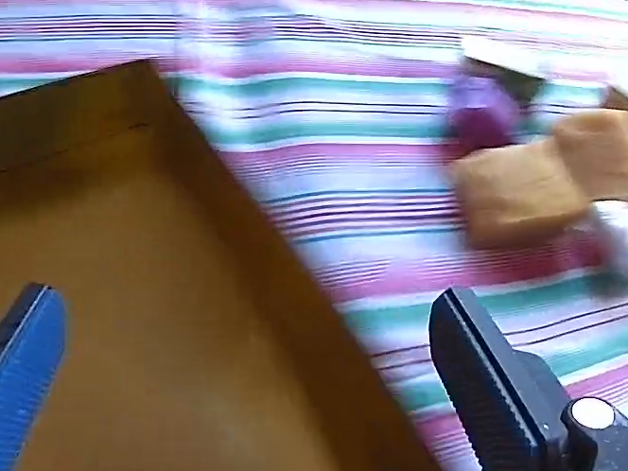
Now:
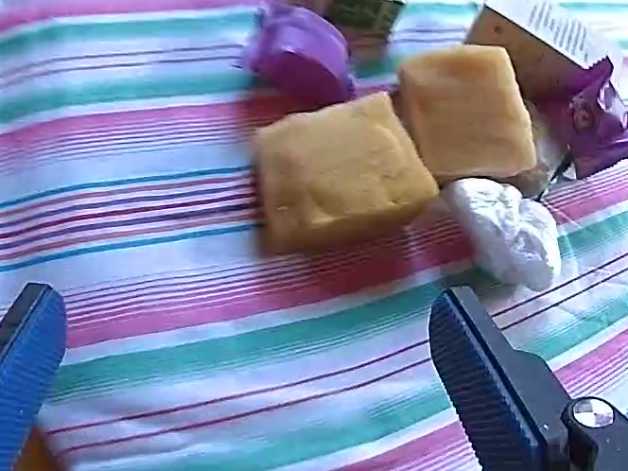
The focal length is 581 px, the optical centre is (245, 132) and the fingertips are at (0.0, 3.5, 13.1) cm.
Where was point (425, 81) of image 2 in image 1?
[571, 133]
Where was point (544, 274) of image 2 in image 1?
out of view
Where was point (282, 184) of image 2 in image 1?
[481, 196]
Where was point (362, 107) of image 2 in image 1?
[533, 147]
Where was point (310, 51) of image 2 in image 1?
[492, 108]
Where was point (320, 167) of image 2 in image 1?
[507, 186]
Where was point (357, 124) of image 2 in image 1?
[530, 158]
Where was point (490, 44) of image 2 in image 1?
[616, 109]
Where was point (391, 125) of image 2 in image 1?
[554, 160]
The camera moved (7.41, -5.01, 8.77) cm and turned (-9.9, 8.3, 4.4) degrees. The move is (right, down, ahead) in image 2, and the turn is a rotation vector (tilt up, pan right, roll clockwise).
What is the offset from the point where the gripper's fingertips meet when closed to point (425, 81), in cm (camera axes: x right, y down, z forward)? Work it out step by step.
Same point in image 1: (571, 133)
Lens distortion: large, but it has little effect on this depth
Without the rotation = (571, 133) rotated by (9.9, -8.3, -4.4) degrees = (468, 14)
Disparity in y = 14 - 81 = -67 px
Pixels from centre = 14 - 132 = -118 px
Depth = (focal length * move down - pixels from centre * move ahead) / disparity = (581 * (-5.01) - (-118) * 8.77) / (-67) = (-2910.81 - (-1034.86)) / (-67) = -1875.95 / (-67) = 28.0 cm
Right of the camera ≈ 9.0 cm
Down from the camera ≈ -2.5 cm
Offset = (right, down, depth) - fingertips = (9.0, -2.5, 28.0) - (0.0, 3.5, 13.1) = (9.0, -6.0, 14.9) cm
Between the fingers? no
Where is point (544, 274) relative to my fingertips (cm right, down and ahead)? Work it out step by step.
Same point in image 1: out of view, so can't triangulate
Depth ≈ 23.4 cm
Right of the camera ≈ 13.6 cm
Down from the camera ≈ 6.5 cm
Offset = (right, down, depth) - fingertips = (13.6, 6.5, 23.4) - (0.0, 3.5, 13.1) = (13.6, 3.0, 10.3) cm
Between the fingers? no
